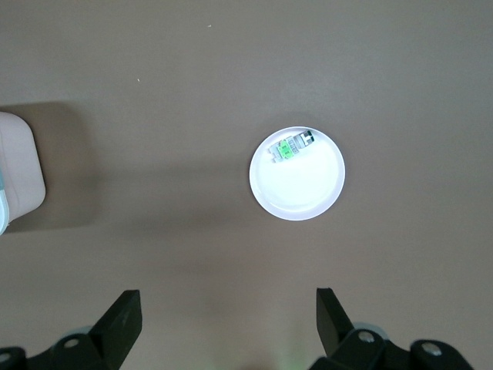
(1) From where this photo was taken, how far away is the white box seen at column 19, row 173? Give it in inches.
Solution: 20.7 inches
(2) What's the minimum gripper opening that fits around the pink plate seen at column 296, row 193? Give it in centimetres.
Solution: 18.6 centimetres
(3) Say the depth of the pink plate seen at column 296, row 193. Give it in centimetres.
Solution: 60.0 centimetres
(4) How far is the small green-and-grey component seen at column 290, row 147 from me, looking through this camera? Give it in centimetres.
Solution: 55.4 centimetres
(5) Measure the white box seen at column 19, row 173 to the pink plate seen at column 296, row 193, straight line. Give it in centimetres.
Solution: 51.2 centimetres
